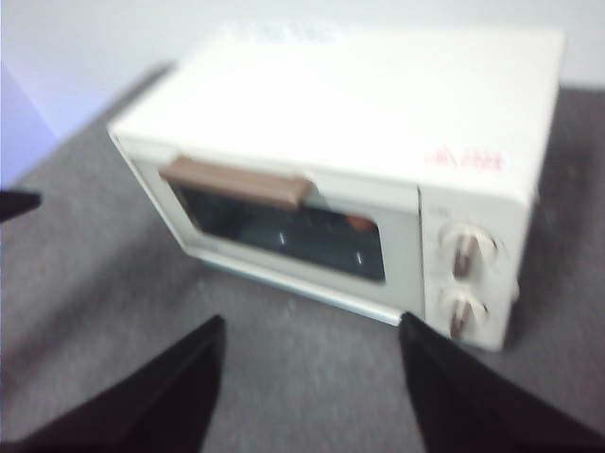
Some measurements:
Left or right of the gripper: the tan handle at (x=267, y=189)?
The tan handle at (x=267, y=189)? left.
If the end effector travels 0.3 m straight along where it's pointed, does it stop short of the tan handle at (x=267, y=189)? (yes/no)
No.
